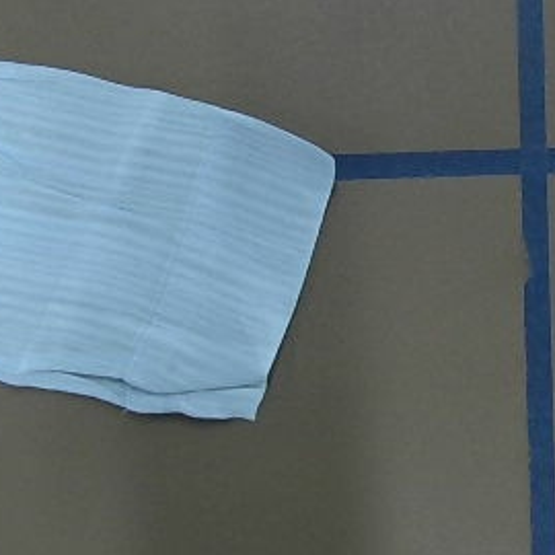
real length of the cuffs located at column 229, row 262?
Roughly 11.1 cm
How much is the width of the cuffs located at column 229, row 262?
Roughly 5.1 cm
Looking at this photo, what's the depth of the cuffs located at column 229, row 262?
Roughly 36.2 cm
